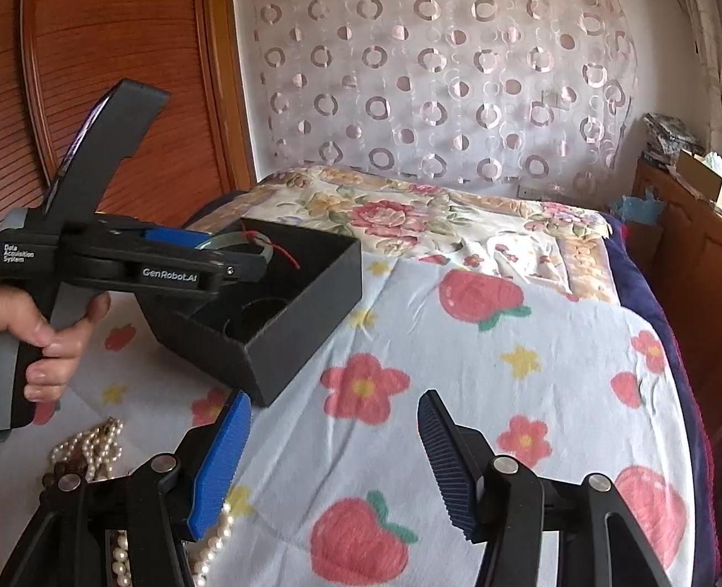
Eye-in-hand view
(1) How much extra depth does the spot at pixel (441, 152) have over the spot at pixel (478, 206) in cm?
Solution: About 71cm.
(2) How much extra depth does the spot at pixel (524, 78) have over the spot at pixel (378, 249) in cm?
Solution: About 53cm.
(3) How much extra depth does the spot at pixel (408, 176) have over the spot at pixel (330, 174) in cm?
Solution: About 66cm.
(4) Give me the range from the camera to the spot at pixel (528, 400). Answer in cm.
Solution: About 19cm.
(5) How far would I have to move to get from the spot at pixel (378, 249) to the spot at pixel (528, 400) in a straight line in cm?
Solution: About 72cm.
